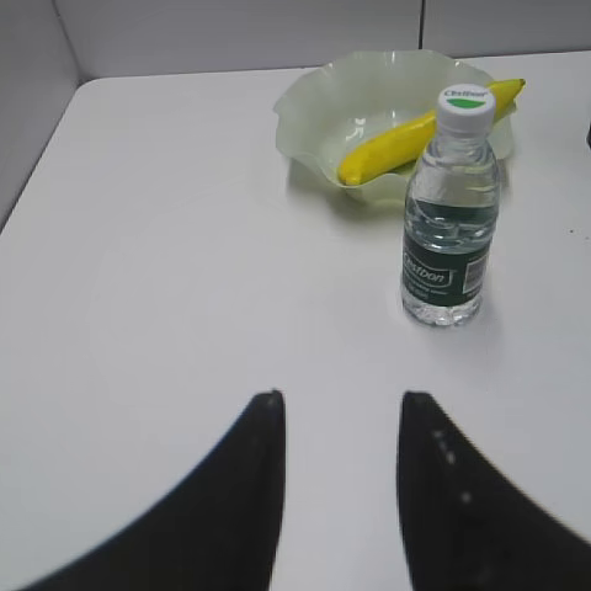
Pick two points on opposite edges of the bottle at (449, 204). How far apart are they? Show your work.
Physical size ≈ 5.4 cm
Endpoints: (407, 201), (498, 208)
Size in pixels = √((498 - 407)² + (208 - 201)²) = 91 px
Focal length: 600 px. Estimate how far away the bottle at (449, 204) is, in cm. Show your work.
Depth = focal length · physical size / size in pixels = 600 · 5.4 / 91 = 35.6 cm
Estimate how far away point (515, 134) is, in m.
0.596
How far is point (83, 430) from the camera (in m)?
0.396
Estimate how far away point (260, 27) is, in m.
0.676
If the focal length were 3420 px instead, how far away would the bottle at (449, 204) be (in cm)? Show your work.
Depth = focal length · physical size / size in pixels = 3420 · 5.4 / 91 = 202.9 cm
